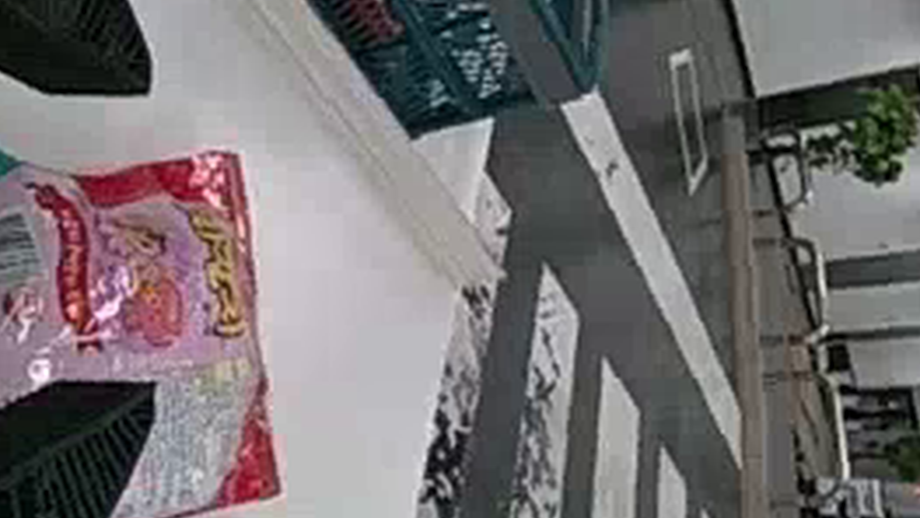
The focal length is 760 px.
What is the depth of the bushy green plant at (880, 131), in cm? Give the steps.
Physical size: about 103.7 cm
Edge pixels: (842, 170), (911, 101)
Apparent size = sqrt((911 - 842)^2 + (170 - 101)^2) = 98 px
Depth = focal length * physical size / apparent size = 760 * 103.7 / 98 = 804.2 cm
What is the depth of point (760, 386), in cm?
652.4
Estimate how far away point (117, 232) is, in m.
0.315
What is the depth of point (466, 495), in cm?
215.9
